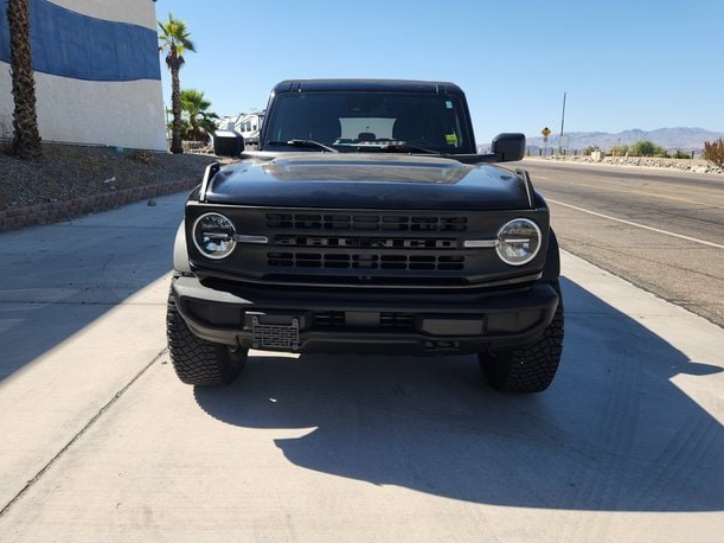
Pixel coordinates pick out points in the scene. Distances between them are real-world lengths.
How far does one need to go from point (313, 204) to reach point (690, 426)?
2.29m

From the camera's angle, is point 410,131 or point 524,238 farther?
point 410,131

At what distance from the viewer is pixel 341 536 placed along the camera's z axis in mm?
2155

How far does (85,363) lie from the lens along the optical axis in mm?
3704

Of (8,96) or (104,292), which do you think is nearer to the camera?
(104,292)

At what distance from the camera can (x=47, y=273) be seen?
5.93 m

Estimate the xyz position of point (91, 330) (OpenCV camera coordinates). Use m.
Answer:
(-2.02, 0.44, 4.32)

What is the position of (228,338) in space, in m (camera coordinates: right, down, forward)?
(-0.61, 0.30, 2.63)

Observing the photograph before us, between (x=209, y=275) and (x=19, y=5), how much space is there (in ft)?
36.3

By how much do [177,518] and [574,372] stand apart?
2.58m

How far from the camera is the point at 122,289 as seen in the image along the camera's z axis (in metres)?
5.44

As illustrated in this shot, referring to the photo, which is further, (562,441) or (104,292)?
(104,292)

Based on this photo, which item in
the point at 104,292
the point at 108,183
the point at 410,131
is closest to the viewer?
the point at 410,131

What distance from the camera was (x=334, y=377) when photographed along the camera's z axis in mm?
3592

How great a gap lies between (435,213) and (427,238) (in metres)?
0.12

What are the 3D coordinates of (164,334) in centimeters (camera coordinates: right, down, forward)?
(-147, 47, 431)

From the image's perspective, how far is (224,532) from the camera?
2.17 m

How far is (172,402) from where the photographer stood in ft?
10.6

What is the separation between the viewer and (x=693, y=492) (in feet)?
8.10

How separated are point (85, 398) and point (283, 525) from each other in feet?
5.30

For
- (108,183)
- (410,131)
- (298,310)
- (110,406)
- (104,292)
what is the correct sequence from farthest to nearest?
1. (108,183)
2. (104,292)
3. (410,131)
4. (110,406)
5. (298,310)

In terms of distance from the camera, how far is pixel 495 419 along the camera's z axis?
10.1 ft

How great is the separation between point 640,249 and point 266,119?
599cm
